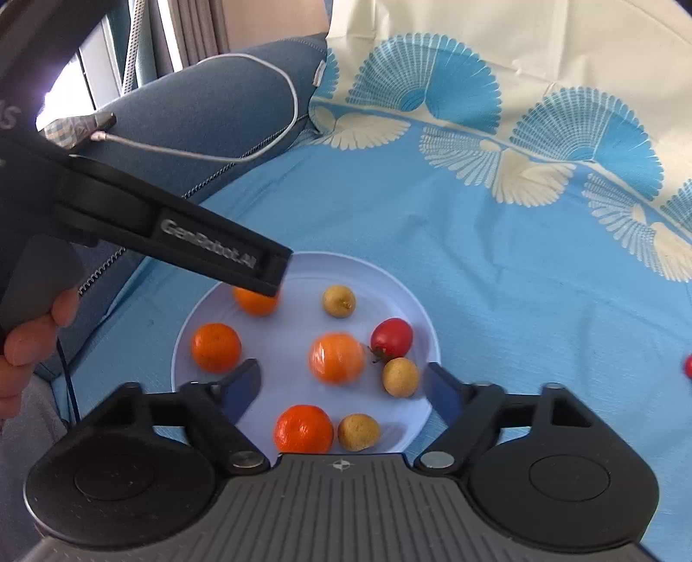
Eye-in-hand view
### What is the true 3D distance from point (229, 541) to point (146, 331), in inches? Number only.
11.3

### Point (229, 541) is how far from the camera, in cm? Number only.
3.5

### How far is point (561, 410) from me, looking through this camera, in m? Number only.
0.073

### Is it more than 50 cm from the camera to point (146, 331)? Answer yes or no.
No.

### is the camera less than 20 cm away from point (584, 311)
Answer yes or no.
No.

